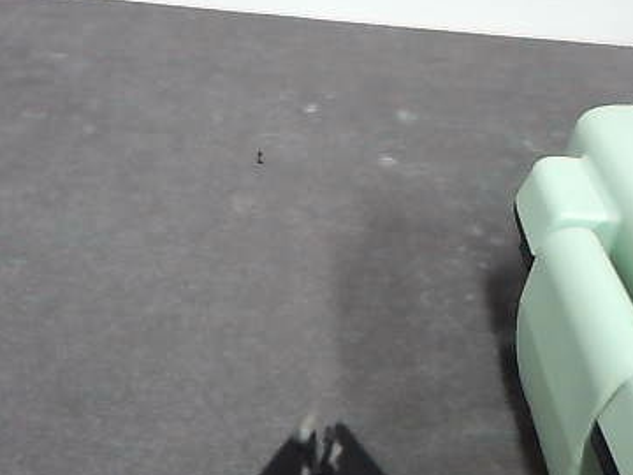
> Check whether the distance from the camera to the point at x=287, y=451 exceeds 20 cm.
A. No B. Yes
A. No
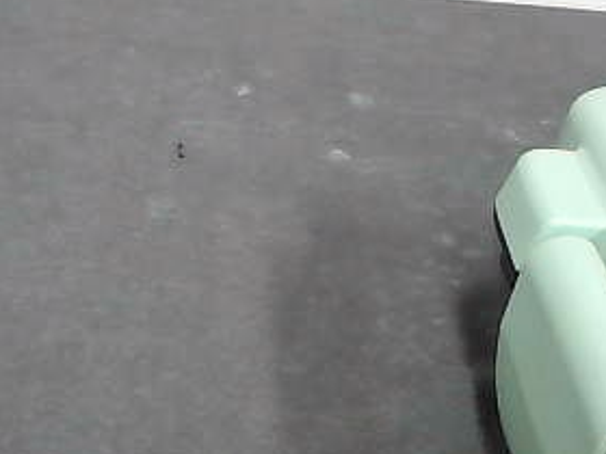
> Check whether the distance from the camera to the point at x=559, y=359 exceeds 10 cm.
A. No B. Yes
B. Yes
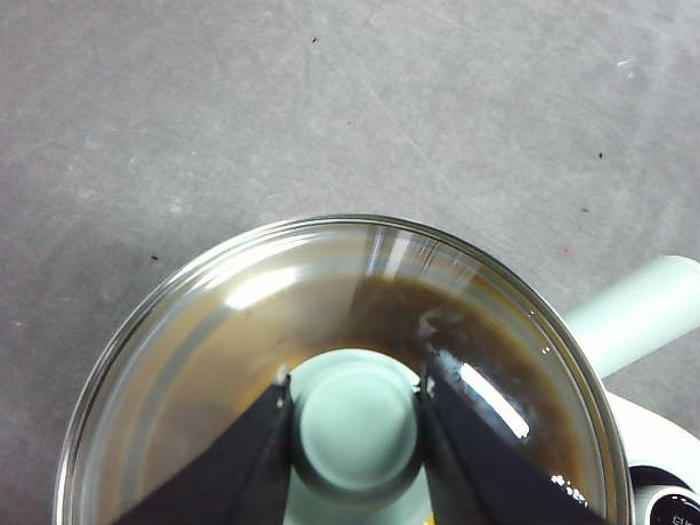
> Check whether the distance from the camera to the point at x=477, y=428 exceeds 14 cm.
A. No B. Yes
A. No
